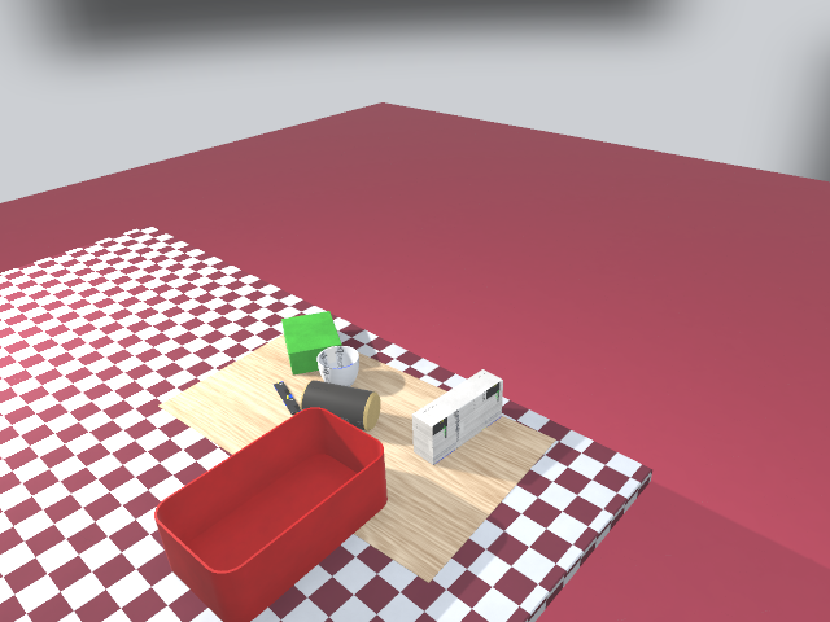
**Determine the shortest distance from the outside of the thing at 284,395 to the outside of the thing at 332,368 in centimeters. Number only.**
6.2

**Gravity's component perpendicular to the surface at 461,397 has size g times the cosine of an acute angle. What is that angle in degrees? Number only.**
1

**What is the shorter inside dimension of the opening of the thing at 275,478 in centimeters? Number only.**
16.0

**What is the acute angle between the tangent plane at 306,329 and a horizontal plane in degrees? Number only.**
0

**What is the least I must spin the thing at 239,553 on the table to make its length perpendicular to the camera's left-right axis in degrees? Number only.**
42

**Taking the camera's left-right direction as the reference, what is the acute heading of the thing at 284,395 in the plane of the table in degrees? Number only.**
61

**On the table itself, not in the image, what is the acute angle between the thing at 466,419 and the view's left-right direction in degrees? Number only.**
44

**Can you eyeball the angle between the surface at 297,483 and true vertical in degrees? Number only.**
90

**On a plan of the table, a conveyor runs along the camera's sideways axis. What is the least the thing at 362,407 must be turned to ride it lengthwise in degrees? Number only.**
20

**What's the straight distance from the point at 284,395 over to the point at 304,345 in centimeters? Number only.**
10.9

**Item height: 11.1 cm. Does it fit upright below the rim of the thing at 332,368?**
Nope

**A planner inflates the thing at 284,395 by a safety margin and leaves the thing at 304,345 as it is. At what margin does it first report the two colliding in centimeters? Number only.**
2.6

